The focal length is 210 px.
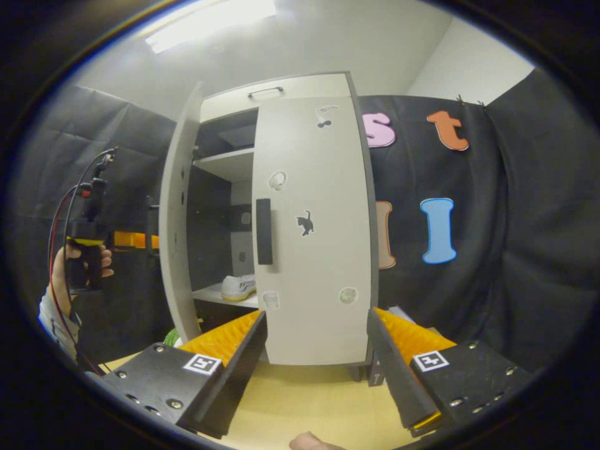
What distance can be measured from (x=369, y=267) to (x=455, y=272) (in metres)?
0.615

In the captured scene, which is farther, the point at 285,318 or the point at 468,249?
the point at 468,249

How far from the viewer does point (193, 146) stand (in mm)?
506

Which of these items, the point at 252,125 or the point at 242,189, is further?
the point at 242,189

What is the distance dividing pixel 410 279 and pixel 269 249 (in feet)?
2.221

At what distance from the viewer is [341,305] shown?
403 millimetres

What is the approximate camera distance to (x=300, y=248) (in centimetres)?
42.0

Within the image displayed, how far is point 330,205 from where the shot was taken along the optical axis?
0.420m

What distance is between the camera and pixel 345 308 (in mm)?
401

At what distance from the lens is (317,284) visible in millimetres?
411

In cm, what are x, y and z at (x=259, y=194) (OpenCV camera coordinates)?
(-9.0, -7.6, 43.6)

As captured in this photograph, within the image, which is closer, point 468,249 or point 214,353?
point 214,353

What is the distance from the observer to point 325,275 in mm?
411

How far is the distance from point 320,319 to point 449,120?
113.7cm

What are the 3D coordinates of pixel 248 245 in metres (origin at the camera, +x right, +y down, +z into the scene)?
(-0.210, 0.095, 0.793)

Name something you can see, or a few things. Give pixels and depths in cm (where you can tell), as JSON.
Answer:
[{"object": "wooden table", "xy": [314, 400]}, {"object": "shoe cabinet", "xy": [274, 94], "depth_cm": 49.9}]

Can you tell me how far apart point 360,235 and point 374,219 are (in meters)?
0.050

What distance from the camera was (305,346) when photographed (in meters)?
0.401
